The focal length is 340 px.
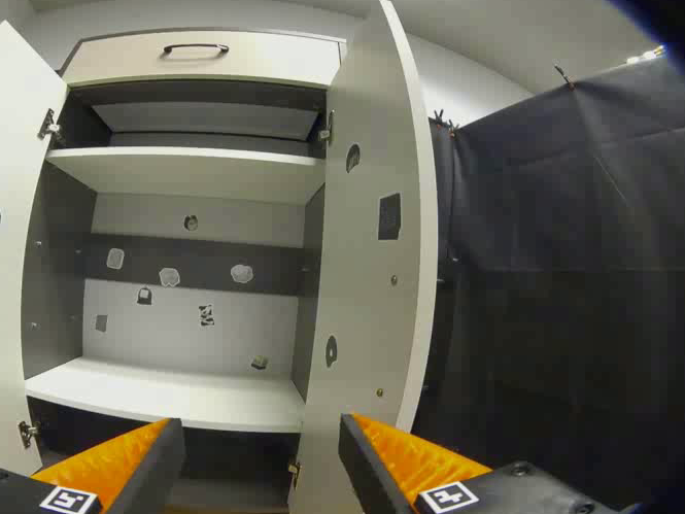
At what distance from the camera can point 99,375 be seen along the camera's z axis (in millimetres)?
462

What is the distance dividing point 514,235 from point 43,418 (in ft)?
4.389

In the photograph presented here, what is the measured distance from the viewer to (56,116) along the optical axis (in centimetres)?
34.8

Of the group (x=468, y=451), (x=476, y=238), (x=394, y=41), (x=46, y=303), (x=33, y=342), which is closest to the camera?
(x=394, y=41)

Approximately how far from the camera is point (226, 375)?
63.4cm

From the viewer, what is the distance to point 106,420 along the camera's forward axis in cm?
54.5

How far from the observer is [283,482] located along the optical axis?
0.489 metres

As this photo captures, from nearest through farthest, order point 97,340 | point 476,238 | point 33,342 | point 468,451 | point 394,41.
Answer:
point 394,41, point 33,342, point 97,340, point 468,451, point 476,238

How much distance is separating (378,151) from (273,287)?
50.0 centimetres

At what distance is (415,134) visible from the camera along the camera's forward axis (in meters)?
0.239

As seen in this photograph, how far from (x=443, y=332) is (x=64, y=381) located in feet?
3.927

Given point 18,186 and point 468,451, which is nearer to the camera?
point 18,186

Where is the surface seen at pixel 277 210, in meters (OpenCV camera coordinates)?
(-0.147, -0.122, 0.751)

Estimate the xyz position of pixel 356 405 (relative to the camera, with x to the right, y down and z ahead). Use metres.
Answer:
(0.020, 0.152, 0.279)

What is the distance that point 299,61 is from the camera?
50.0 cm

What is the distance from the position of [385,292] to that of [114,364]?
631 mm

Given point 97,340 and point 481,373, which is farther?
point 481,373

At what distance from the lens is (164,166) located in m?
0.475

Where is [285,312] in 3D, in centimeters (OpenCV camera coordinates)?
(-12.5, 14.2, 72.8)

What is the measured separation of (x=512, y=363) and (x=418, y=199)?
3.043ft

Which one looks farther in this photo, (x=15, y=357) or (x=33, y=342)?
(x=33, y=342)

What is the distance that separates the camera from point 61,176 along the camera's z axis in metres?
0.431

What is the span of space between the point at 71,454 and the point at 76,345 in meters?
0.286
